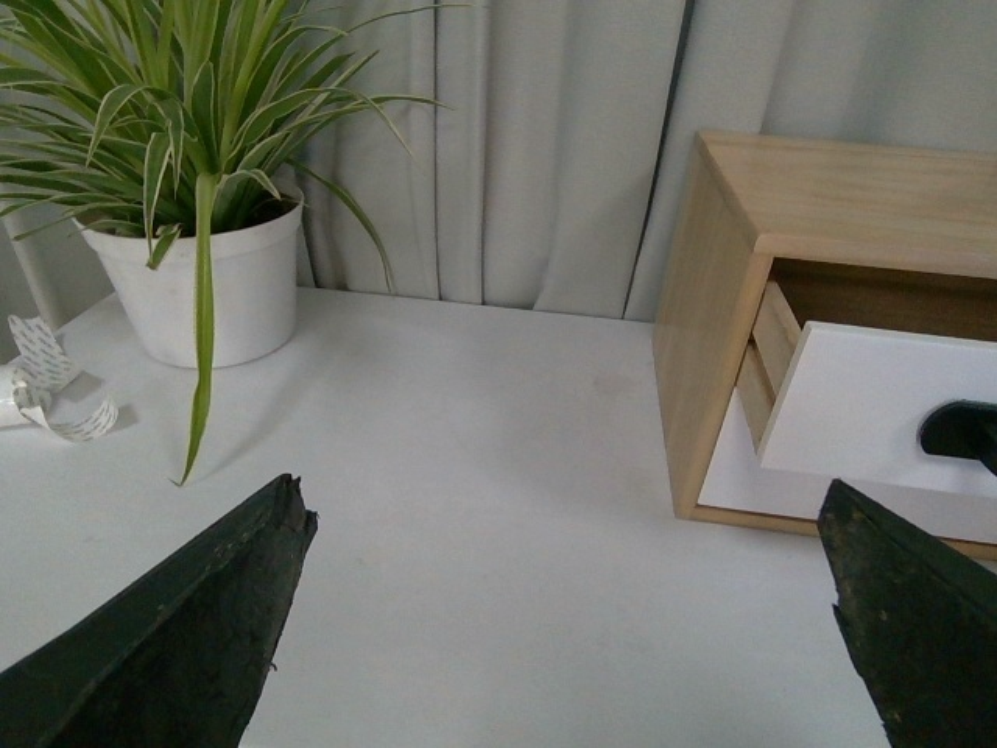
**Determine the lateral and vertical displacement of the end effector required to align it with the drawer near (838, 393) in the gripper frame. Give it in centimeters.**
Right 14.6 centimeters, then down 7.5 centimeters.

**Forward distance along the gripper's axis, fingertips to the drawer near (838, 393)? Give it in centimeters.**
16.3 centimeters.

